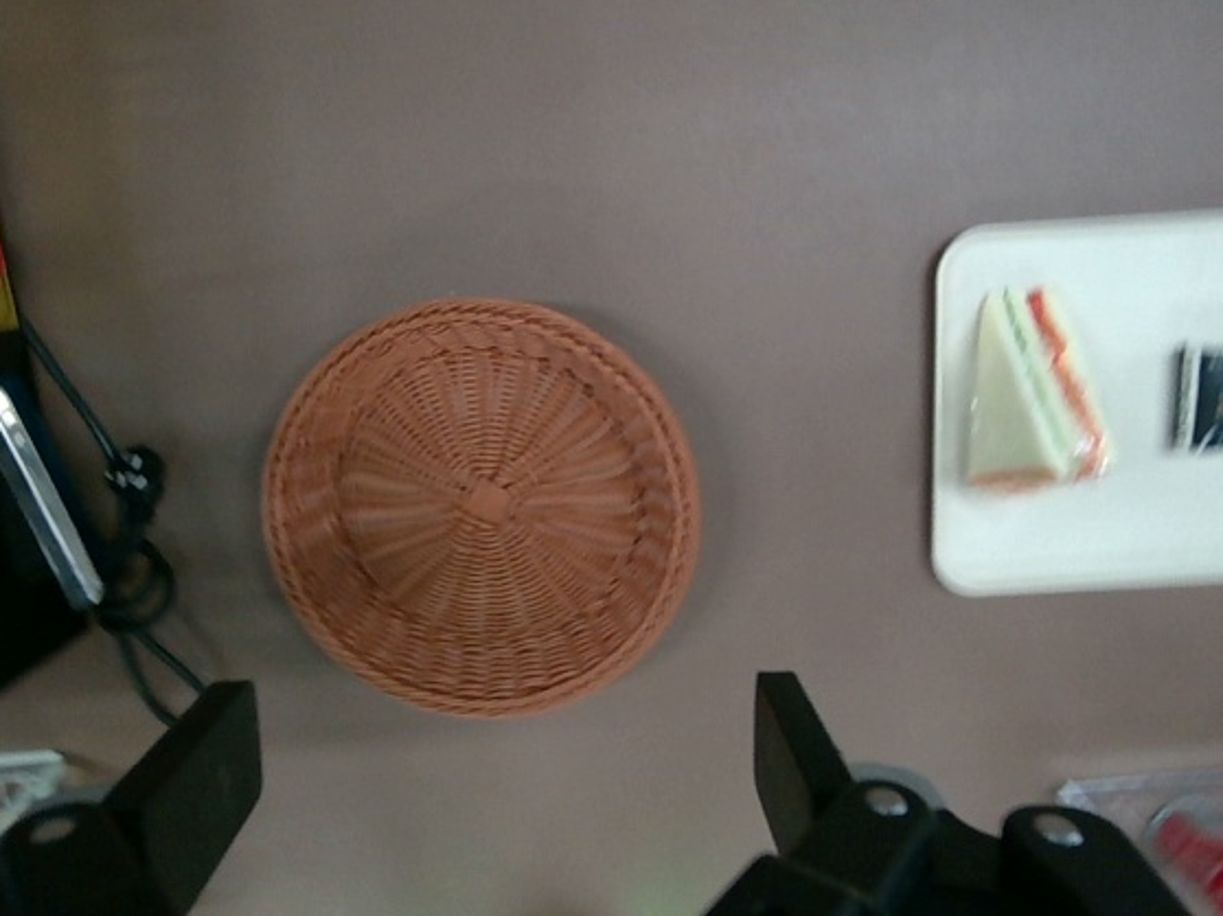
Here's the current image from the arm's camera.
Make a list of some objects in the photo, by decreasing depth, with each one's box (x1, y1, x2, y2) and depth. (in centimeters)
round wicker basket: [263, 300, 699, 717]; 61.5 cm
sandwich: [964, 287, 1111, 491]; 52.9 cm

